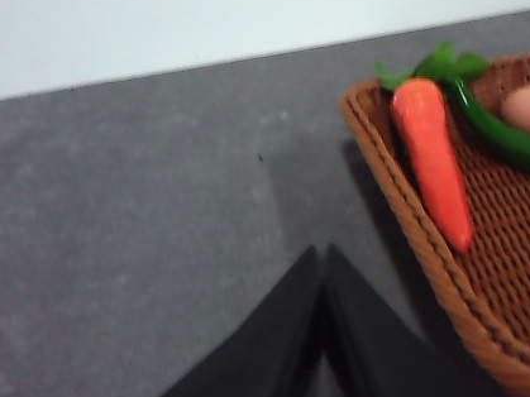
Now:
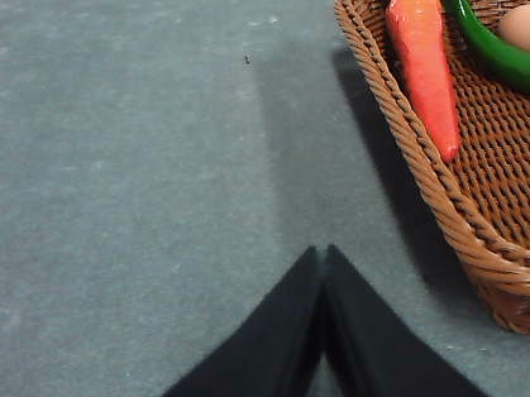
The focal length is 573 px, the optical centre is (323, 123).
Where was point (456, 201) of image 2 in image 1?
[469, 303]
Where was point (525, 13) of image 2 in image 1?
[526, 95]
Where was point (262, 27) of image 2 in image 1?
[273, 123]
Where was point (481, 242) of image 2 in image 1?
[497, 346]
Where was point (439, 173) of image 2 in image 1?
[452, 274]
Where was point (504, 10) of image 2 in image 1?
[505, 93]
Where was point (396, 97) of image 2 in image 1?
[404, 195]
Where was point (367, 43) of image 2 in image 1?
[373, 140]
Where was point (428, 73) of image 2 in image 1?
[435, 164]
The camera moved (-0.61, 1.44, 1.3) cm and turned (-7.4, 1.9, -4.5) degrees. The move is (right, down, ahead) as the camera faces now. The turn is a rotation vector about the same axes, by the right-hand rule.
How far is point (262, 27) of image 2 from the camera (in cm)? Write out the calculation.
Same point in image 1: (273, 123)
Lens distortion: small
Corrected for the turn = (273, 123) rotated by (7.4, -1.9, 4.5) degrees = (256, 44)
Shift in y = 44 - 27 = 17 px
Pixels from centre = 44 - 123 = -79 px
Depth = (focal length * move down - pixels from centre * move ahead) / shift = (573 * 1.44 - (-79) * 1.3) / 17 = (825.12 - (-102.7)) / 17 = 927.82 / 17 = 54.6 cm
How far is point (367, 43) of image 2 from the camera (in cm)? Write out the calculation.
Same point in image 1: (373, 140)
Lens distortion: small
Corrected for the turn = (373, 140) rotated by (7.4, -1.9, 4.5) degrees = (355, 69)
Shift in y = 69 - 43 = 26 px
Pixels from centre = 69 - 123 = -54 px
Depth = (focal length * move down - pixels from centre * move ahead) / shift = (573 * 1.44 - (-54) * 1.3) / 26 = (825.12 - (-70.2)) / 26 = 895.32 / 26 = 34.4 cm
